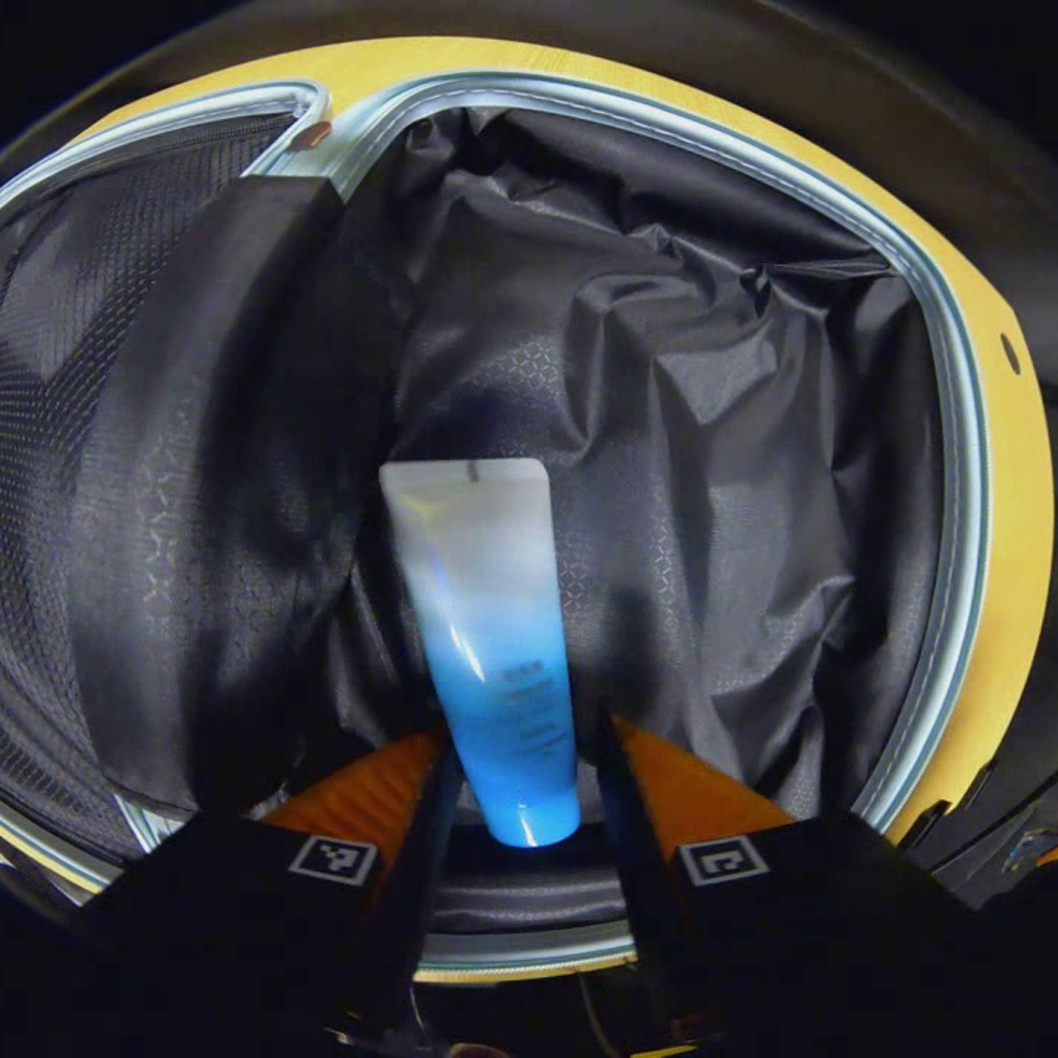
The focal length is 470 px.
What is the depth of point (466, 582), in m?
0.098
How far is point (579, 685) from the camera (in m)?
0.155
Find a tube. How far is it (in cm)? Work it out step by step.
Pixel: (490, 632)
Edge pixels: (425, 659), (564, 645)
Apparent size = √((564 - 425)² + (659 - 645)²) = 140 px
Real size ≈ 3.3 cm
Depth = focal length × real size / apparent size = 470 × 3.3 / 140 = 11.1 cm
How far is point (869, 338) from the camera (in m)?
0.156
